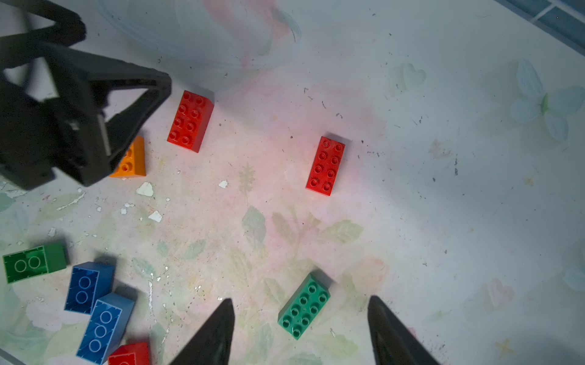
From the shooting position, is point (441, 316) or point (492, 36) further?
point (492, 36)

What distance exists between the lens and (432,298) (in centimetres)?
27.2

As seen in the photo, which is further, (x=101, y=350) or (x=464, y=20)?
(x=464, y=20)

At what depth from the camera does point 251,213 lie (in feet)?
0.890

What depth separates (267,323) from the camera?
26.5cm

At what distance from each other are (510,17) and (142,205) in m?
0.567

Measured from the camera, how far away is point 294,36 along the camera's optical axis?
0.934 feet

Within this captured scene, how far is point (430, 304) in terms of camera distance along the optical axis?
27.2cm

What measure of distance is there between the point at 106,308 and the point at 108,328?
0.071 feet

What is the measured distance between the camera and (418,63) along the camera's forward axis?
28.8 centimetres

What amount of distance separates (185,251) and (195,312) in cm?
7.4

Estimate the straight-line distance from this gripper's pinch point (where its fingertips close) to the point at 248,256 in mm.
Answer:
187

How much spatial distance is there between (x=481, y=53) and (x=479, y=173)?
0.526 ft

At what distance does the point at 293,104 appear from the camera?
280mm

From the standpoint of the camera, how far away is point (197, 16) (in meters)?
0.282

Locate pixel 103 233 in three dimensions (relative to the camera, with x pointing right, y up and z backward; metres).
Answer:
(-0.247, -0.053, -0.264)

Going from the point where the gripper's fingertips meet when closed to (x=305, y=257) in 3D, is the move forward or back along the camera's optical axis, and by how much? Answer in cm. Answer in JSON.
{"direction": "forward", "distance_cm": 17.5}

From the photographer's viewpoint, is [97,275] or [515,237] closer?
[97,275]

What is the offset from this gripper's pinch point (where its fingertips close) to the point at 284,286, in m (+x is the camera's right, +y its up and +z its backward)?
(-0.015, -0.067, -0.173)

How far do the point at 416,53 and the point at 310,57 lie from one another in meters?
0.148

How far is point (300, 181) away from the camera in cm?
27.5

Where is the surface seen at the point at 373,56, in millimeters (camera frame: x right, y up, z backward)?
(108, 173, -286)

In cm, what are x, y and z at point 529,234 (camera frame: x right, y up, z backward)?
(32.0, -5.7, -28.0)

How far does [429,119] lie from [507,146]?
0.380 ft

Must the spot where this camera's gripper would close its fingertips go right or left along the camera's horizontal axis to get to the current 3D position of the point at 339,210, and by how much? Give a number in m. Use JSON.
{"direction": "right", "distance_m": 0.058}
